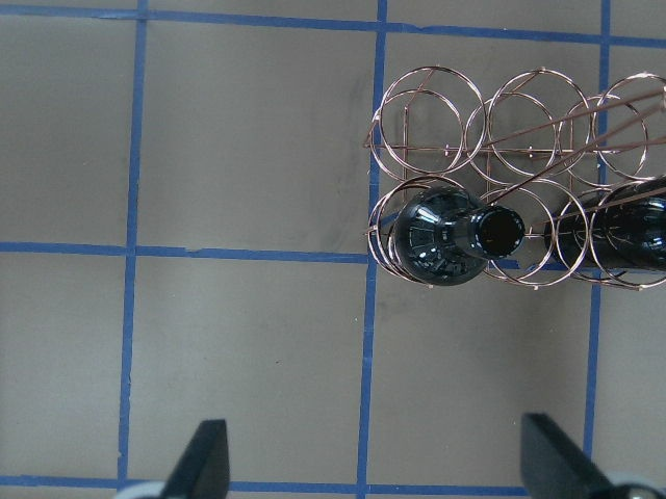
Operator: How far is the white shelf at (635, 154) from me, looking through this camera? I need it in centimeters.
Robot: No white shelf in view.
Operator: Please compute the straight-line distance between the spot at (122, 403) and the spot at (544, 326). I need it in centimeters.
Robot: 44
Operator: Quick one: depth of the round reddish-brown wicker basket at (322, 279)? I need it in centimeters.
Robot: No round reddish-brown wicker basket in this image.
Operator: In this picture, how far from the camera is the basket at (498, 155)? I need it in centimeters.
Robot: 49
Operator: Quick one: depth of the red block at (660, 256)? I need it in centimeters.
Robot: Not in view.
